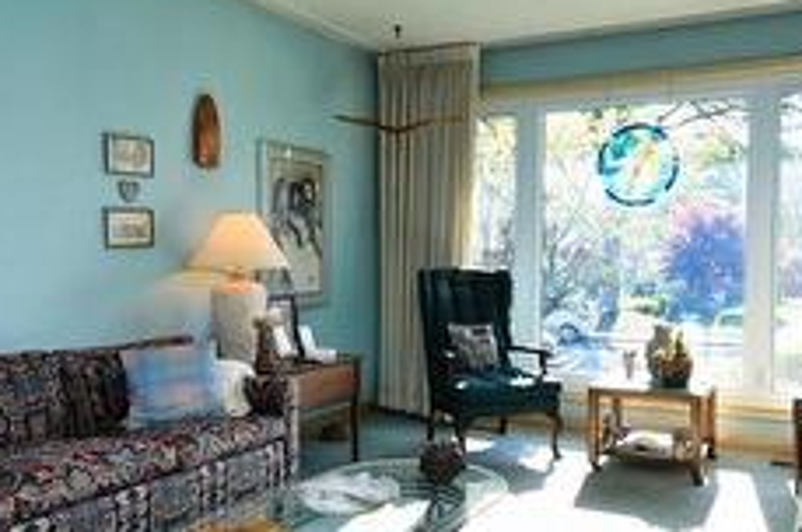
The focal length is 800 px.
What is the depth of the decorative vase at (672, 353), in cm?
437.5
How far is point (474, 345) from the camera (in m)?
4.83
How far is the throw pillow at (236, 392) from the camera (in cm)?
362.1
